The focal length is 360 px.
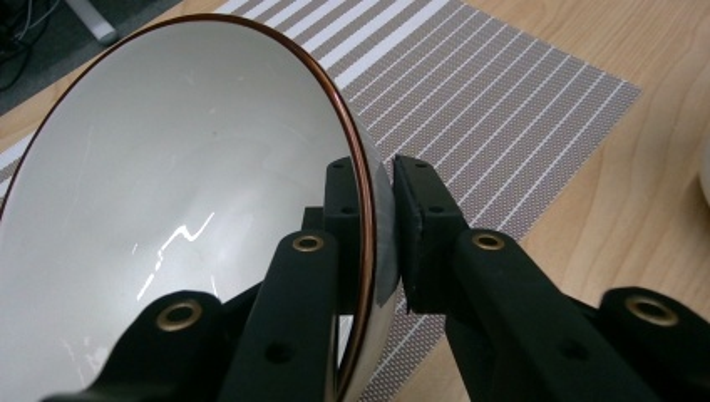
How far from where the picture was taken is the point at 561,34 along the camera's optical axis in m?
0.27

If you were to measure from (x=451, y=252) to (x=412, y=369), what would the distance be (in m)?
0.12

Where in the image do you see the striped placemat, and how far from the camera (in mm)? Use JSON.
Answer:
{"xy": [503, 108], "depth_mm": 241}

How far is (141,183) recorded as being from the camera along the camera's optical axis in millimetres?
156

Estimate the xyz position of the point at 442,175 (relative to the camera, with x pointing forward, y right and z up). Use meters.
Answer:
(0.222, 0.053, 0.016)

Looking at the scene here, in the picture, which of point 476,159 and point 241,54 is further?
point 476,159

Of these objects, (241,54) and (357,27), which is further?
(357,27)

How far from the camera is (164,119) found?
145 millimetres

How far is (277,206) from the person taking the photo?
157 mm

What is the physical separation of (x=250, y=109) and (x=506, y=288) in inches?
4.51

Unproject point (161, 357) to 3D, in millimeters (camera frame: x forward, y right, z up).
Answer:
(51, -27, -22)

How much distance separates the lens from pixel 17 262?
0.411 ft

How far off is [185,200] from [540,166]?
0.649ft

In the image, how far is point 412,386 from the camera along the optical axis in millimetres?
172

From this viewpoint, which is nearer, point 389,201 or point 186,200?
point 389,201

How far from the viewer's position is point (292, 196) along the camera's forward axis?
0.15 m

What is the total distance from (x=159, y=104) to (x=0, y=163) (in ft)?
0.71

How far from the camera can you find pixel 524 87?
24.8 centimetres

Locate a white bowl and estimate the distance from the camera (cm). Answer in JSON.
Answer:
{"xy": [168, 208], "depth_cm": 16.3}
